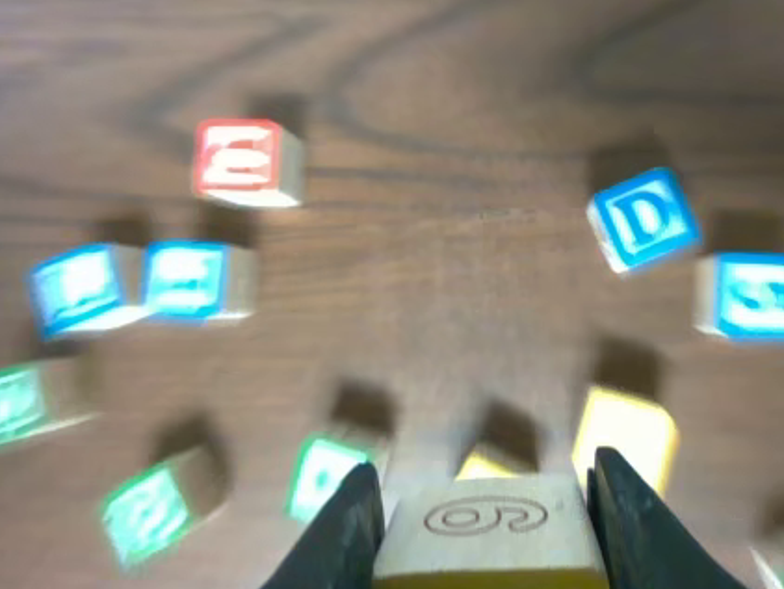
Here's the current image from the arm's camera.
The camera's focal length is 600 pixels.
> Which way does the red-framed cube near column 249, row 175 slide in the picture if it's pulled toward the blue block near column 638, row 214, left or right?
Right
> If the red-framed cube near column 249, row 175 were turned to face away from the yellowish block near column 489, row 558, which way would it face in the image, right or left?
Left
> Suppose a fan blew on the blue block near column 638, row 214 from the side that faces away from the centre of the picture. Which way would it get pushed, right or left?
Left
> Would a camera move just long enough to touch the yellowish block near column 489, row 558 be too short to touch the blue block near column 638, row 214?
Yes
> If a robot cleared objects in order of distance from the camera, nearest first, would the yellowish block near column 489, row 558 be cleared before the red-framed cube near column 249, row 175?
Yes
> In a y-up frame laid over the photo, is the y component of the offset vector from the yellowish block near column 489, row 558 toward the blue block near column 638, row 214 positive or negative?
Positive
